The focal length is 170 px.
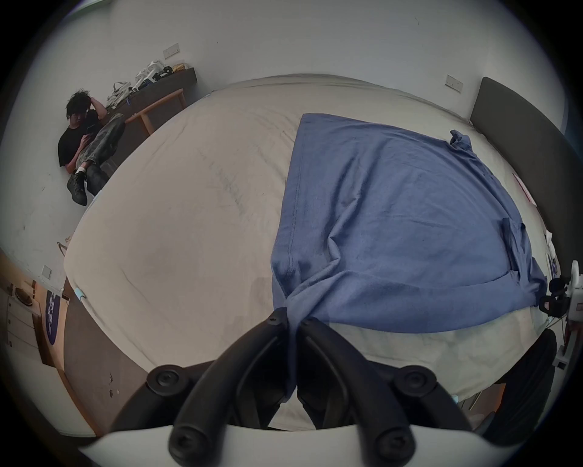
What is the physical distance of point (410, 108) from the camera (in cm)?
53.6

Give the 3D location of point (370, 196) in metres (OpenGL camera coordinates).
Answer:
(0.115, 0.054, -0.231)

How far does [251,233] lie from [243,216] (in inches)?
1.21

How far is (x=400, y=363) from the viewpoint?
115 mm

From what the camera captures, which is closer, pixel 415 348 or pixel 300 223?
pixel 415 348

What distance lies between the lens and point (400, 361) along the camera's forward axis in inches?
4.60

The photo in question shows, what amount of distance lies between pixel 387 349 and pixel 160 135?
2.850 feet

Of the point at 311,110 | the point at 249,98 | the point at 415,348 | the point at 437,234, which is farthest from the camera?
the point at 249,98

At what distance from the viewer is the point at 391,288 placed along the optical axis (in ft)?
0.49

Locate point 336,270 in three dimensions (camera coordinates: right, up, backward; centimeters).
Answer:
(4.5, -3.7, -16.8)

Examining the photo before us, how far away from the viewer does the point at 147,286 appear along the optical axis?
7.05 inches

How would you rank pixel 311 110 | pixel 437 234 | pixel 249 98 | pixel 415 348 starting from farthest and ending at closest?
pixel 249 98
pixel 311 110
pixel 437 234
pixel 415 348

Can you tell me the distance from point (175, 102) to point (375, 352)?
4.844 ft

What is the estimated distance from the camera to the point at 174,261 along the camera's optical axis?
197mm

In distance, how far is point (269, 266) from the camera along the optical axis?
19.0 centimetres

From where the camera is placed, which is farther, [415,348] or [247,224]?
[247,224]

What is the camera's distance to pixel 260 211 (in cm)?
23.0

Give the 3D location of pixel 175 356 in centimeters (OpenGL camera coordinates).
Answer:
(-13.3, -14.0, -13.4)

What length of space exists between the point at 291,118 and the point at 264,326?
482 mm

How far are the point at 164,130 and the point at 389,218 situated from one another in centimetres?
84.1

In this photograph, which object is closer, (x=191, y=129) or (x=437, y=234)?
(x=437, y=234)

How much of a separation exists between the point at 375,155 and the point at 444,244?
0.21m

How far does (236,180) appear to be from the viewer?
26.8 cm
